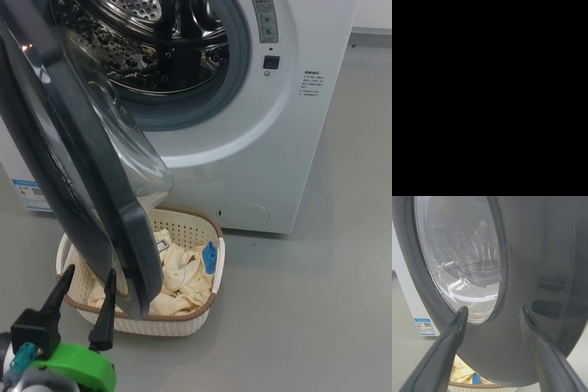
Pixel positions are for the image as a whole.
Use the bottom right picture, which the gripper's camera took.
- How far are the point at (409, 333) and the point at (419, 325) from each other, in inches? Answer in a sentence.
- The point at (419, 325) lies at a distance from the point at (409, 333) of about 5.6 in.
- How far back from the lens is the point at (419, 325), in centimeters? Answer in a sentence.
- The camera sees the point at (419, 325) at a depth of 59.0 cm.
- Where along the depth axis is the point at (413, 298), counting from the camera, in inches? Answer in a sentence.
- The range from the camera to the point at (413, 298) is 19.9 in.
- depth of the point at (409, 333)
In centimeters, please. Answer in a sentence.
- In camera coordinates, the point at (409, 333) has a depth of 68.0 cm.
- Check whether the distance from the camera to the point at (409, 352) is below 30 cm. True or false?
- false
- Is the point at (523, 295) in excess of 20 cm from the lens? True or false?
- false
